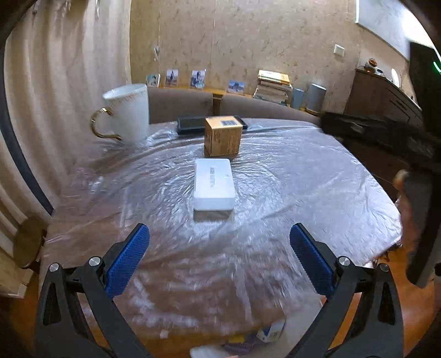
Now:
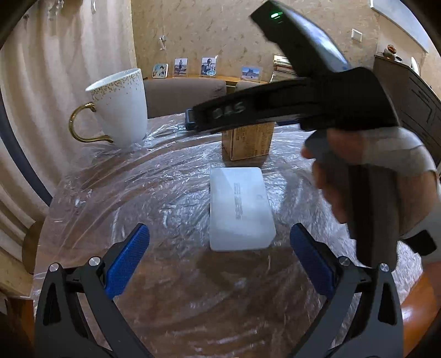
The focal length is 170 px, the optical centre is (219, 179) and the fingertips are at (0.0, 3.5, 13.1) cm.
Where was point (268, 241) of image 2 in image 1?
[232, 205]
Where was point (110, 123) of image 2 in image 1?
[121, 125]
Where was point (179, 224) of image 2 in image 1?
[172, 195]
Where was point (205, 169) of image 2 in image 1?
[191, 161]
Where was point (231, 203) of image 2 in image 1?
[208, 179]
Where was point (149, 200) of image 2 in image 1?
[150, 181]
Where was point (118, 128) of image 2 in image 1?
[126, 129]
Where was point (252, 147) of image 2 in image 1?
[226, 147]
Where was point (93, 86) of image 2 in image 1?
[109, 95]
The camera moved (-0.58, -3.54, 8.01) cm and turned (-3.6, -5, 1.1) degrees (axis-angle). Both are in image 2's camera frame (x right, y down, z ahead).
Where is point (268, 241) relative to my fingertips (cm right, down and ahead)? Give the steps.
Match in image 1: (232, 205)
Lens distortion: too large to triangulate
Estimated depth ≈ 12.2 cm
Right of the camera ≈ 3.8 cm
Down from the camera ≈ 4.8 cm
Offset = (right, down, depth) − fingertips = (3.8, 4.8, 12.2) − (0.0, 3.5, 13.1) = (3.8, 1.3, -0.9) cm
Between the fingers? maybe
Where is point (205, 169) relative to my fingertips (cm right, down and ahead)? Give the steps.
Match in image 1: (191, 161)
Lens distortion: small
With the camera's turn undone = (191, 161) rotated by (3.6, 5, -1.1) degrees = (205, 151)
Parallax in y = 151 − 169 = -18 px
Pixels from centre = 151 − 179 = -28 px
Depth = (focal length × move down − pixels from centre × move ahead) ÷ parallax = (170 × (-3.54) − (-28) × 8.01) ÷ (-18) = (-601.8 − (-224.28)) ÷ (-18) = -377.52 ÷ (-18) = 21.0 cm
Right of the camera = (x − centre x) × depth ÷ focal length = (205 − 219) × 21.0 ÷ 170 = -1.7 cm
Down from the camera = (y − centre y) × depth ÷ focal length = (169 − 179) × 21.0 ÷ 170 = -1.2 cm
Offset = (right, down, depth) − fingertips = (-1.7, -1.2, 21.0) − (0.0, 3.5, 13.1) = (-1.7, -4.7, 7.9) cm
Between the fingers? no
